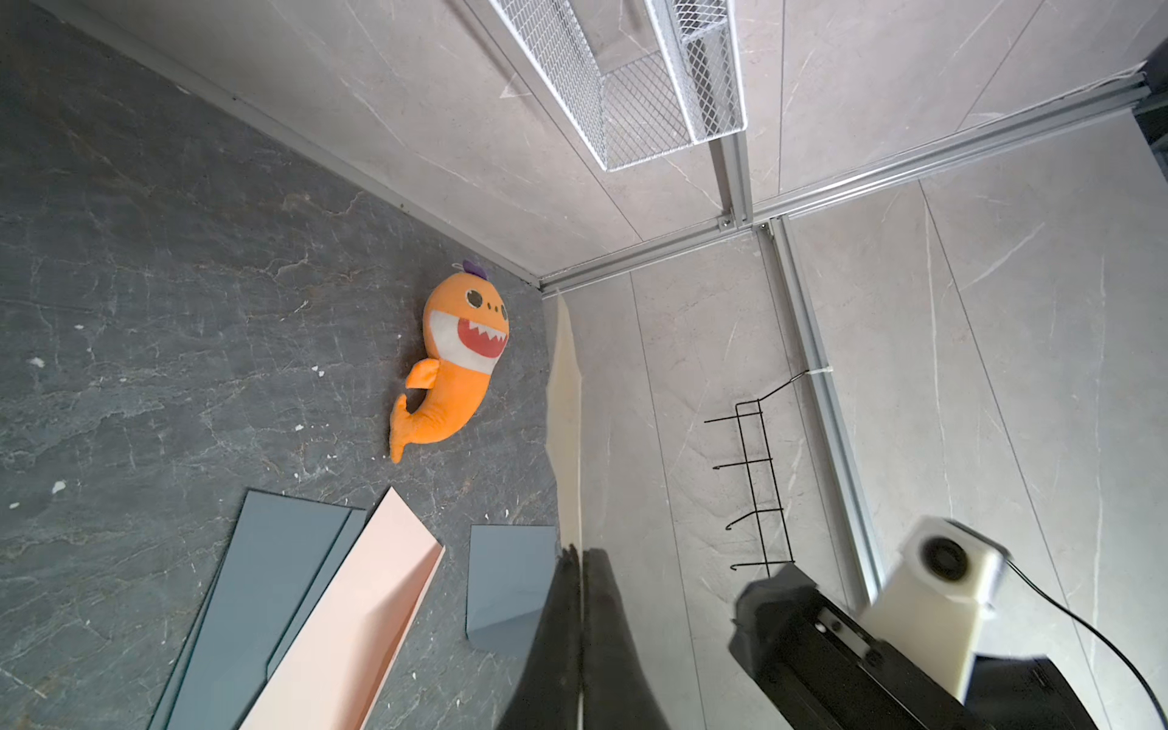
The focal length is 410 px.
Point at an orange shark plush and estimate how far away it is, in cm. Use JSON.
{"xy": [464, 317], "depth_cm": 48.6}
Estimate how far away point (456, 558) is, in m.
0.500
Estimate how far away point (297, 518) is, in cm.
34.5
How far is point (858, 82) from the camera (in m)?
0.500
